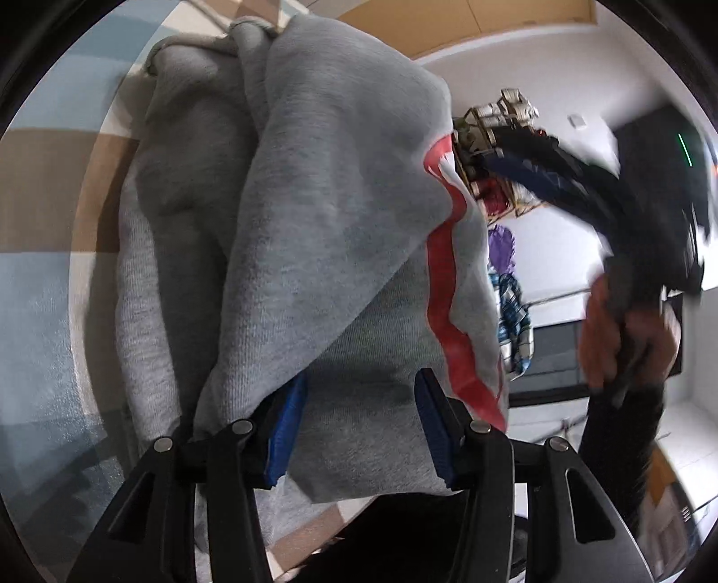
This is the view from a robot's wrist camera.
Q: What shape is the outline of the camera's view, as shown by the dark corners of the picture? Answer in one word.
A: Round
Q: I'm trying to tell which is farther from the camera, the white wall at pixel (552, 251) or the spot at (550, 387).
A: Of the white wall at pixel (552, 251) and the spot at (550, 387), the one with the larger depth is the spot at (550, 387).
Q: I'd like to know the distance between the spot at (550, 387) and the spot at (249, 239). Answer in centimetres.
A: Between the spot at (550, 387) and the spot at (249, 239), the distance is 286.2 centimeters.
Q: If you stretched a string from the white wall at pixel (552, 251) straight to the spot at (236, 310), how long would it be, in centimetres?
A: The 3D distance between the white wall at pixel (552, 251) and the spot at (236, 310) comes to 171.5 centimeters.
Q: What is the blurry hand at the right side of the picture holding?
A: It is holding a black gripper-like device.
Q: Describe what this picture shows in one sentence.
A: A black gripper with blue pads on its jaws is at a piece of grey fabric with a red stripe on a patterned surface, while a person's hand holds another black device in a white-walled room.
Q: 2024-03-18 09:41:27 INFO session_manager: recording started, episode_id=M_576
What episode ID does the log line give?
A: The log line gives the episode ID as M_576.
